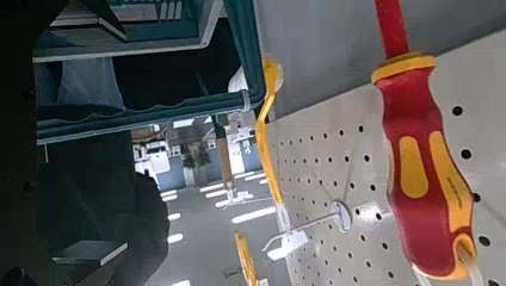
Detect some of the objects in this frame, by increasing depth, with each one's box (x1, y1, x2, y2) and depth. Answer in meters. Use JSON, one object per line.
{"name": "red and yellow screwdriver", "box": [372, 0, 476, 280], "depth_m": 0.105}
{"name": "teal plastic crate", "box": [37, 0, 266, 145], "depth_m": 0.189}
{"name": "white pegboard", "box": [269, 31, 506, 286], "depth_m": 0.289}
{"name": "metal pegboard hook", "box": [263, 200, 352, 251], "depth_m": 0.299}

